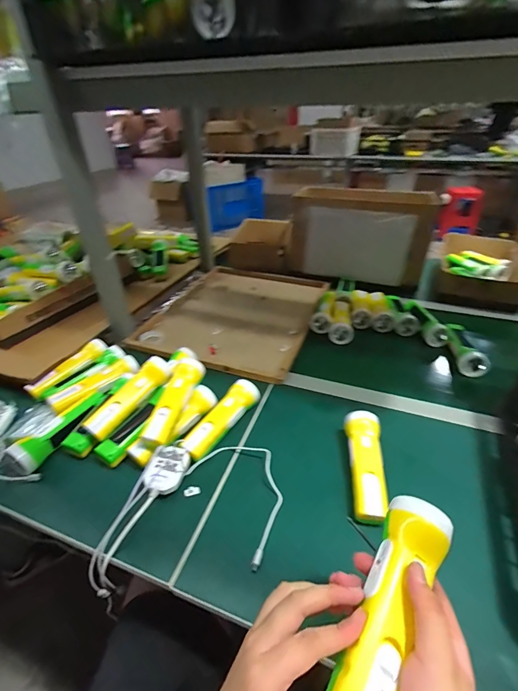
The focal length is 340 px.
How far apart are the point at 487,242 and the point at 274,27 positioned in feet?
3.838

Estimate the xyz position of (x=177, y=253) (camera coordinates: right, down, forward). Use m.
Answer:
(-0.275, -0.312, 1.151)

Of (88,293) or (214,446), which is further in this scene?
(88,293)

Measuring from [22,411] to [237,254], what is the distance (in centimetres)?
76.8

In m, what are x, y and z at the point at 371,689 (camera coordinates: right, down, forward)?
(0.073, 0.224, 0.222)

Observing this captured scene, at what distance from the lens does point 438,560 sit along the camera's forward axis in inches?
11.16

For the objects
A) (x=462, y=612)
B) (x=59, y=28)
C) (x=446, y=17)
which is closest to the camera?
(x=446, y=17)

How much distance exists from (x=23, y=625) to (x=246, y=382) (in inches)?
45.15

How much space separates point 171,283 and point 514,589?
39.36 inches

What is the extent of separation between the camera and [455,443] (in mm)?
577

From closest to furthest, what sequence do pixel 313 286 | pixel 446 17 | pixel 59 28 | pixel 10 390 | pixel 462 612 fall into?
pixel 446 17, pixel 462 612, pixel 59 28, pixel 10 390, pixel 313 286

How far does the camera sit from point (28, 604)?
1075mm

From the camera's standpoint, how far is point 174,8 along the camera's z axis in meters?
0.418

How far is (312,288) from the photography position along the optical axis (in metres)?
1.079

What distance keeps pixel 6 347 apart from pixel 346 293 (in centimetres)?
85.7

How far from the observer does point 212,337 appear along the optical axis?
2.773ft

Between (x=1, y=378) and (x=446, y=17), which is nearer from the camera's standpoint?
(x=446, y=17)

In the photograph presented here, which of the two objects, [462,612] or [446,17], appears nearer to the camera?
[446,17]

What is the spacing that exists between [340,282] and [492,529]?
74.7cm

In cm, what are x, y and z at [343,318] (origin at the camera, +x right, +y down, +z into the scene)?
(22.8, -7.2, 91.4)

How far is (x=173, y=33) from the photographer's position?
0.458m

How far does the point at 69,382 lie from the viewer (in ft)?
2.209

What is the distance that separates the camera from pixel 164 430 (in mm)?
534
